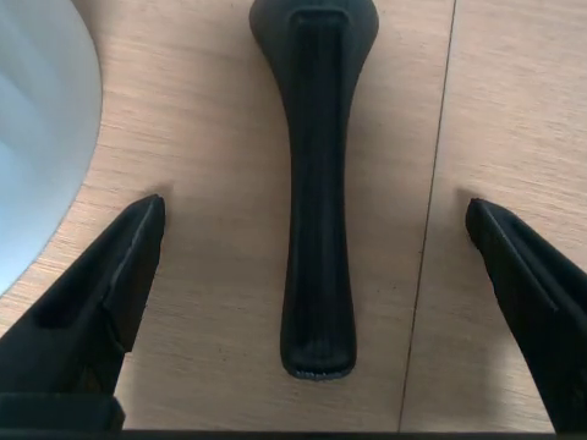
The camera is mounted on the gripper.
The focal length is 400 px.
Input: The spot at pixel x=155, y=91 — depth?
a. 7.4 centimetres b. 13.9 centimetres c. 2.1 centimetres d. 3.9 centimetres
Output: b
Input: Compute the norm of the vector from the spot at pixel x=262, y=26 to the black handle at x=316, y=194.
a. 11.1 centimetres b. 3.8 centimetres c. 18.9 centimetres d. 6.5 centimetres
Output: d
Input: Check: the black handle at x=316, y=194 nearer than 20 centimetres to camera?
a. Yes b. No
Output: a
